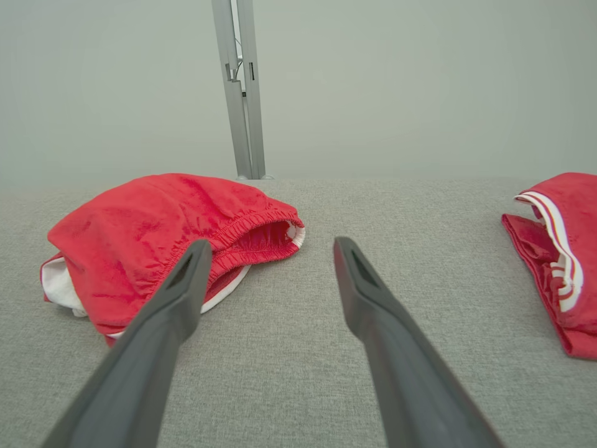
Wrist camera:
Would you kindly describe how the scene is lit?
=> The scene is lit with soft, even light and no harsh shadows.
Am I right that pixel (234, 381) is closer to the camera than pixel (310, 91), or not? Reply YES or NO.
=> YES
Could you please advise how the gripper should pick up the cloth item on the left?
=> Pinch a raised fold gently
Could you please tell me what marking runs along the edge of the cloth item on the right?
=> White and red stripes
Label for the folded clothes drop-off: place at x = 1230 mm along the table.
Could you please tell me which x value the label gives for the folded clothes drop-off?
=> 1230 mm
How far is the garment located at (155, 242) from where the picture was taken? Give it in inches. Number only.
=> 9.1
